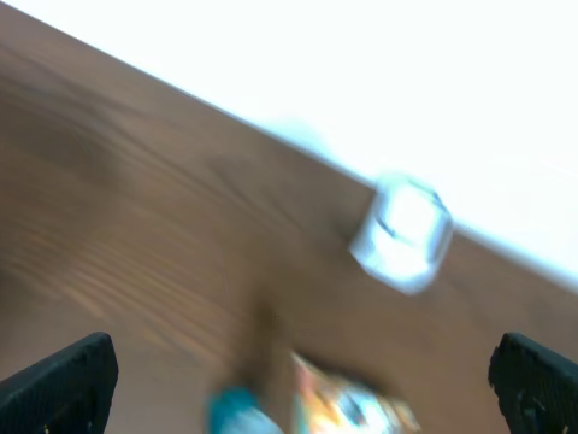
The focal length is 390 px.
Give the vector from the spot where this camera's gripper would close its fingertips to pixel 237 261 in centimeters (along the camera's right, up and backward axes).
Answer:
(-6.8, -2.3, -41.9)

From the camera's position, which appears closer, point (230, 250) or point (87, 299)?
point (87, 299)

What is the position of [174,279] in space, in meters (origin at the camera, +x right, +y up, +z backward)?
(-0.140, -0.076, -0.482)

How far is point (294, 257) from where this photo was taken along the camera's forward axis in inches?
21.12

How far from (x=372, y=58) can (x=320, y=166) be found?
0.203 metres

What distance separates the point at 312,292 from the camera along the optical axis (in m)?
0.519

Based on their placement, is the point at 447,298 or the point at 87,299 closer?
the point at 87,299

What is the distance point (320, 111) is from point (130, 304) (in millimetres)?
351

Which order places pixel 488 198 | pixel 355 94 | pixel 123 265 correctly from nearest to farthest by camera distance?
1. pixel 123 265
2. pixel 355 94
3. pixel 488 198

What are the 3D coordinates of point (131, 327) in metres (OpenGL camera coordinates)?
(-0.176, -0.124, -0.444)

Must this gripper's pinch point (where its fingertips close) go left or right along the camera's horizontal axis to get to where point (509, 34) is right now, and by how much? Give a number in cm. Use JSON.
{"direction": "right", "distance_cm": 22.2}

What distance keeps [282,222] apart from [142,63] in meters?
0.333

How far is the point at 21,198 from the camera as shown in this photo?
482 millimetres

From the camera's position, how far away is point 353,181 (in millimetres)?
627

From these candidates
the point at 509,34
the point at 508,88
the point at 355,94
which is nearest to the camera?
the point at 509,34

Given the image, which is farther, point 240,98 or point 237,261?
point 240,98

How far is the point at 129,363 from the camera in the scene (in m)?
0.426

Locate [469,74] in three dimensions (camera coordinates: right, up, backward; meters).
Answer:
(0.203, 0.161, -0.431)

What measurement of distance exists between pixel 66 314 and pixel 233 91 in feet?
1.204

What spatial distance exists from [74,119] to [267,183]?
0.932 ft

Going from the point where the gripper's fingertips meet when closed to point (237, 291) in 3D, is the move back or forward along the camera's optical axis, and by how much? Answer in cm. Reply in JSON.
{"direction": "forward", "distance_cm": 39.9}

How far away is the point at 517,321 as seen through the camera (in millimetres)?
582

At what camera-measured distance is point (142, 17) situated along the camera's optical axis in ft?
1.791

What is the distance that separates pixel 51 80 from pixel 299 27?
0.374m

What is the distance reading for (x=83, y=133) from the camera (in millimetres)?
546

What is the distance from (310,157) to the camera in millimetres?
629

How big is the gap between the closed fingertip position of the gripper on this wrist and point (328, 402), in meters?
0.397
